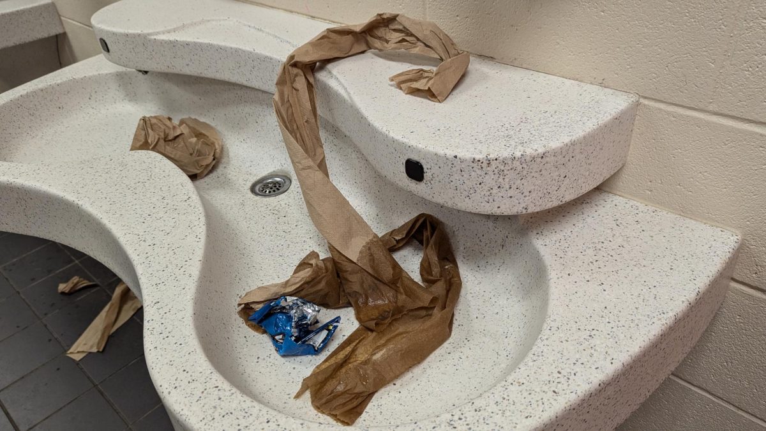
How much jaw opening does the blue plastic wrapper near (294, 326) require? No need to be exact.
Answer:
12 cm
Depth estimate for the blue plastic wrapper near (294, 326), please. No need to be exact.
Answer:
96 cm
